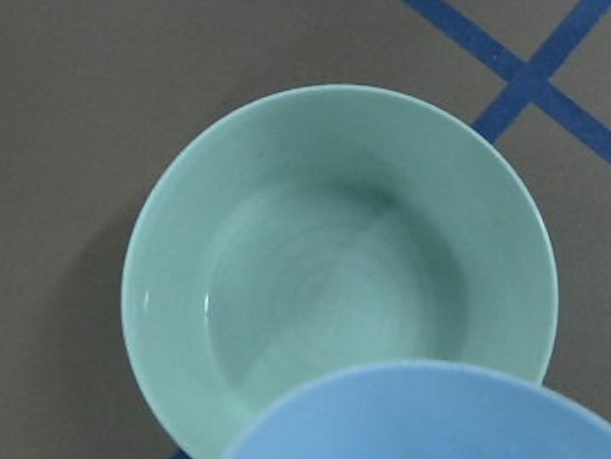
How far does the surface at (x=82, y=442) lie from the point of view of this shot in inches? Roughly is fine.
10 inches
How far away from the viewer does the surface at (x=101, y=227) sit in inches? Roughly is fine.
11 inches
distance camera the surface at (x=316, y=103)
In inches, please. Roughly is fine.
9 inches
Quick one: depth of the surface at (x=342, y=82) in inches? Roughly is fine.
11 inches
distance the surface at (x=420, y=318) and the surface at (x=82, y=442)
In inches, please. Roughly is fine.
4 inches
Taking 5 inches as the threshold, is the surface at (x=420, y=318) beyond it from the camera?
yes
